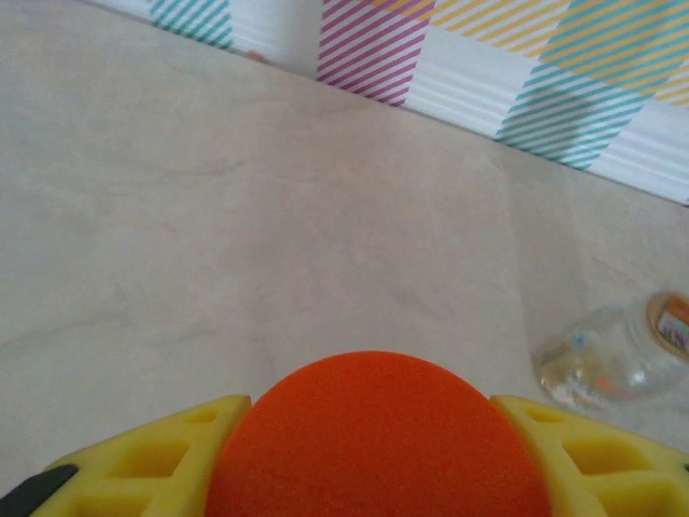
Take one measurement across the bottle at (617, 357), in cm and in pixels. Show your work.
Actual span ≈ 5.1 cm
Edge pixels: (605, 307), (629, 401)
Apparent span = √((629 - 605)² + (401 - 307)²) = 97 px
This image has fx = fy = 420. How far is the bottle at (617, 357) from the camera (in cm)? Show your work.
Distance = focal length · actual span / apparent span = 420 · 5.1 / 97 = 22.1 cm
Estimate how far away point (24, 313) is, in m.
0.260
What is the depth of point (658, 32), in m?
0.281
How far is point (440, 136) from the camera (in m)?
0.379
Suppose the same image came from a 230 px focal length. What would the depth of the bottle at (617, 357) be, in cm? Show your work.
Distance = focal length · actual span / apparent span = 230 · 5.1 / 97 = 12.1 cm
